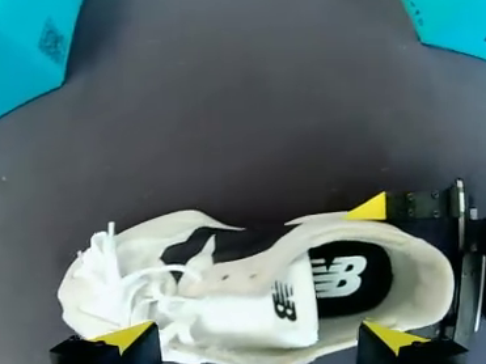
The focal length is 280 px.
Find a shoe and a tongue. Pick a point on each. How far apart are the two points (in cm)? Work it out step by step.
Shoe: pixel (258, 303), depth: about 14.3 cm
Tongue: pixel (282, 318), depth: about 14.0 cm
Difference across the image: about 1.5 cm
Depth difference = 14.3 - 14.0 = 0.3 cm
Total distance = sqrt(difference across the image^2 + depth difference^2) = sqrt(1.5^2 + 0.3^2) = 1.5 cm
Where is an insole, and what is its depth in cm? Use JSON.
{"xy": [351, 270], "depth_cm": 19.6}
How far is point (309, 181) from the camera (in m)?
0.23
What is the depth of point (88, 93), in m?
0.23
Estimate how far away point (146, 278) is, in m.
0.16
